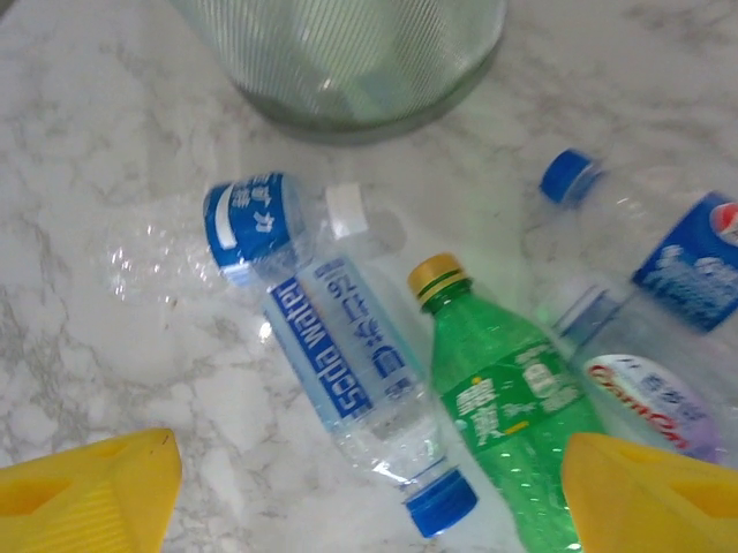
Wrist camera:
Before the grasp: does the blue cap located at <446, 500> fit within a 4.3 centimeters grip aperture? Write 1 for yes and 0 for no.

1

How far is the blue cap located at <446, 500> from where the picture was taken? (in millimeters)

203 millimeters

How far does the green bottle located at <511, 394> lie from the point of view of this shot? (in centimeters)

19.2 centimeters

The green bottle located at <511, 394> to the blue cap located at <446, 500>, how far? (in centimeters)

5.8 centimeters

